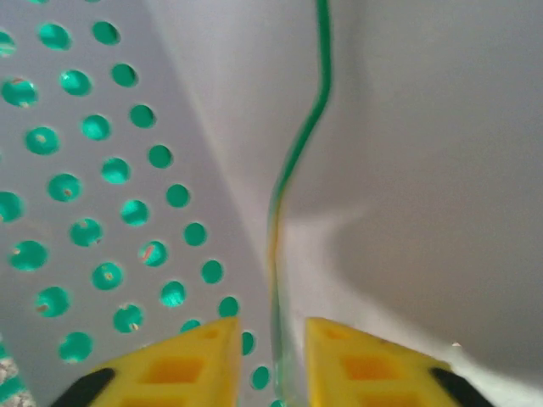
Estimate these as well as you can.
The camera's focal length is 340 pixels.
camera depth of the lavender basket at column 424, row 170 (cm): 7.1
distance camera to the point at column 353, row 129 (cm): 8.1
the point at column 354, row 339 depth (from camera) (cm): 7.5
distance from the point at column 354, row 339 to the lavender basket at column 424, row 170 (cm): 4.1
real distance the point at column 353, row 129 to the point at column 443, row 276 (cm): 4.1
estimated depth of the point at column 424, row 186 (cm): 7.3
distance the point at column 122, row 208 to the point at column 364, row 150 (cm): 8.0
